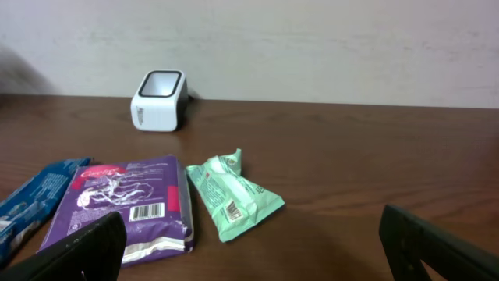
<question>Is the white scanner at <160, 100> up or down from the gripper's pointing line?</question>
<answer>It's down.</answer>
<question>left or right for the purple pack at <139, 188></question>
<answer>Left!</answer>
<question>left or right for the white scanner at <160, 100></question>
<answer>Left!</answer>
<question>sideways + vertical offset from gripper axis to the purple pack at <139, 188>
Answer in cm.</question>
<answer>The gripper should go 11.5 cm left and 8.7 cm down.</answer>
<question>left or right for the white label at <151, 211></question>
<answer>Left!</answer>
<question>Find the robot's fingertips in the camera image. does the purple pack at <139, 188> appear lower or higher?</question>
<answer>In the camera image, the purple pack at <139, 188> appears higher than the robot's fingertips.</answer>
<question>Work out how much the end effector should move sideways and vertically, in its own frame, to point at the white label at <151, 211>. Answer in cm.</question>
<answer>The sideways and vertical offset from the gripper's axis to the white label at <151, 211> is 9.3 cm left and 9.3 cm down.</answer>
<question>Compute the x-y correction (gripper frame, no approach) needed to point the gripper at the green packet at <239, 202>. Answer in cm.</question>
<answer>Shift 0.9 cm left and 11.2 cm down.</answer>
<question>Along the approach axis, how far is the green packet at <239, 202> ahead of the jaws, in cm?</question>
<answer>15.9 cm in the pointing direction.</answer>
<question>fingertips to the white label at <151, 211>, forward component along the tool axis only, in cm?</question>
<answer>12.1 cm.</answer>
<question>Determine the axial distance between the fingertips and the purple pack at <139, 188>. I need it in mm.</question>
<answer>Around 149 mm to go.</answer>
